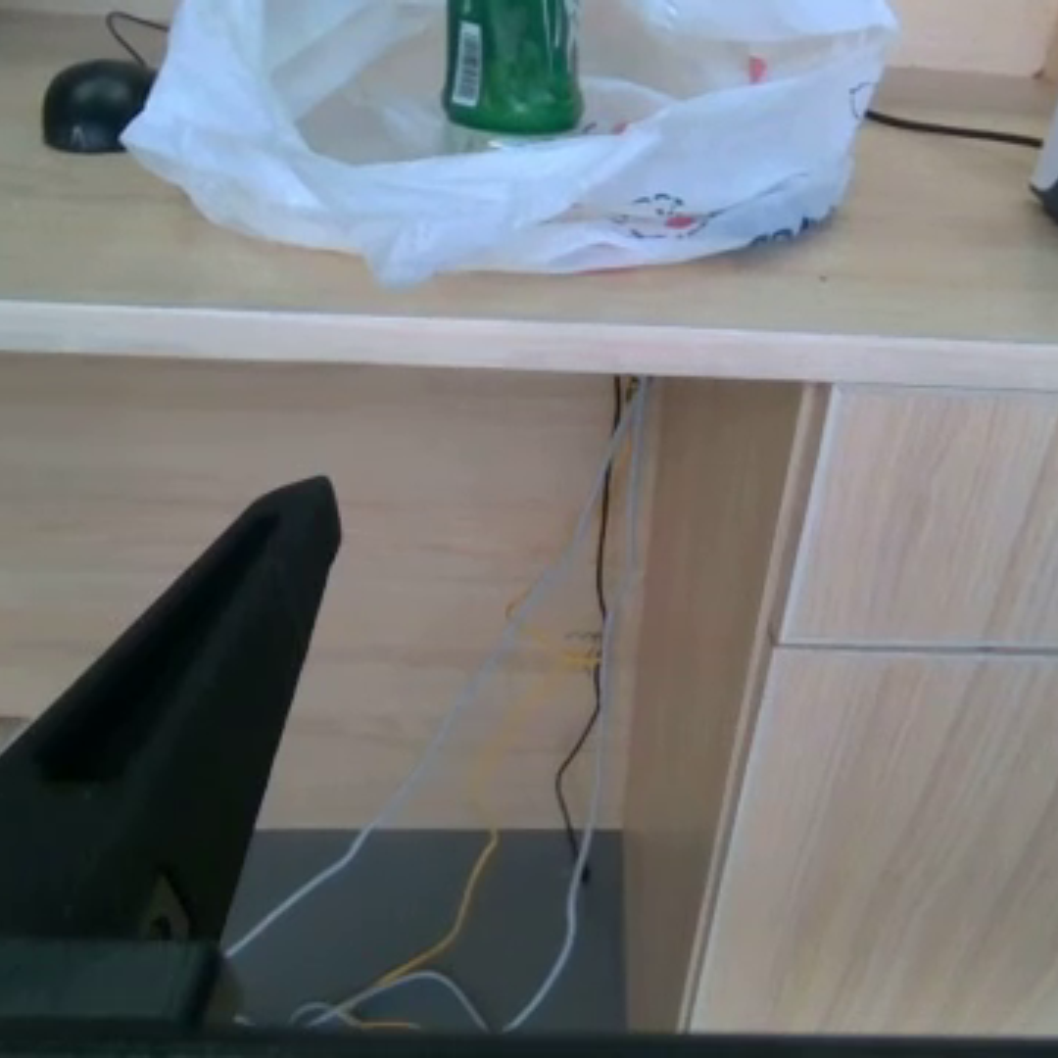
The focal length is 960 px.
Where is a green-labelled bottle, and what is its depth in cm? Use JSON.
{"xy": [509, 98], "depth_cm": 42.7}
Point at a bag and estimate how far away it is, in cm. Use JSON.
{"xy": [750, 174], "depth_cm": 36.2}
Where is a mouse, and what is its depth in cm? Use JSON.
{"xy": [98, 89], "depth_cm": 44.0}
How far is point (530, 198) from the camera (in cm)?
31.1
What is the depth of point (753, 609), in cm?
42.4
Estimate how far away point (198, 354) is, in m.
0.33
